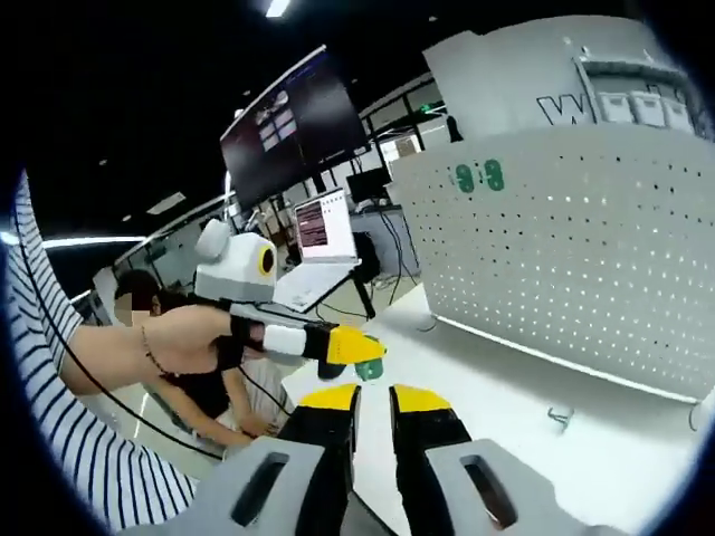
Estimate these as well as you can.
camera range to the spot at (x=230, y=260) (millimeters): 179
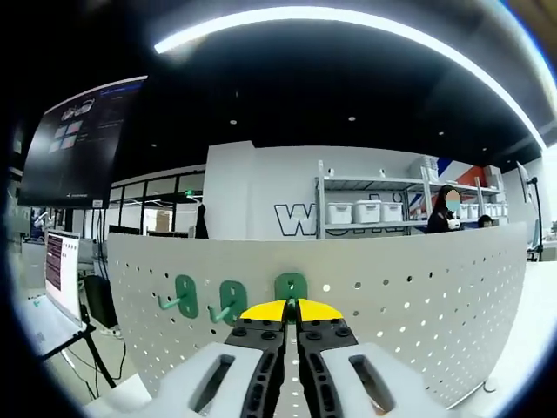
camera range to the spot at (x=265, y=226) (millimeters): 2697
